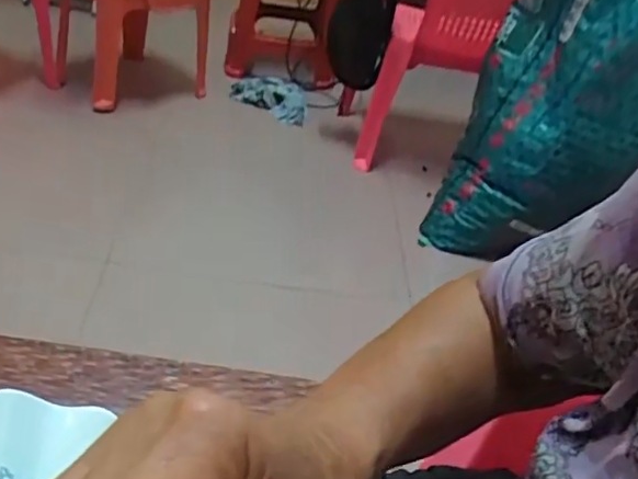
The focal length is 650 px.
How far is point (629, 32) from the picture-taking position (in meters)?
1.24

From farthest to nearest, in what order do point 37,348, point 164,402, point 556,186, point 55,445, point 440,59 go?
point 440,59, point 556,186, point 37,348, point 55,445, point 164,402

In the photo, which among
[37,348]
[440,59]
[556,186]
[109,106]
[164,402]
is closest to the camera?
[164,402]

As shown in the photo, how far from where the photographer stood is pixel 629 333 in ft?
0.89

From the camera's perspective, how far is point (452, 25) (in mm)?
1507

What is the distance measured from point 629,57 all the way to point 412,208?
0.87 meters

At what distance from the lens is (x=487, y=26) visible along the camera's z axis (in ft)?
4.86

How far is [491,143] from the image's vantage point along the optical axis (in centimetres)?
139.3

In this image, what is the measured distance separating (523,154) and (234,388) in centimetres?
111.7

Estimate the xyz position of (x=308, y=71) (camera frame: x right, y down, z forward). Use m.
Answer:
(-0.043, -0.530, 2.117)

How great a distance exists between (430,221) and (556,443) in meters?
1.17

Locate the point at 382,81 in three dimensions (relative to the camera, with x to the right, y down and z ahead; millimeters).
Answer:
(142, -377, 1630)

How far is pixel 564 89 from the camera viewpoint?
130.9 cm

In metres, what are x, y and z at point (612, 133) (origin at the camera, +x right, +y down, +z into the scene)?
(0.520, -0.189, 1.294)

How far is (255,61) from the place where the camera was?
1.95m

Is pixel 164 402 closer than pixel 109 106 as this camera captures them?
Yes

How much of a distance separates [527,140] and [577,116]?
93mm

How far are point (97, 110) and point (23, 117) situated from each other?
0.21m

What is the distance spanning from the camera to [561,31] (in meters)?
1.32

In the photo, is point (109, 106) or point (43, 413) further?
point (109, 106)

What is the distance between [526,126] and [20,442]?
1.23 m

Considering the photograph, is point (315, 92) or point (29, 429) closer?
point (29, 429)

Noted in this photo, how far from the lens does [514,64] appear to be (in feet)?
4.46
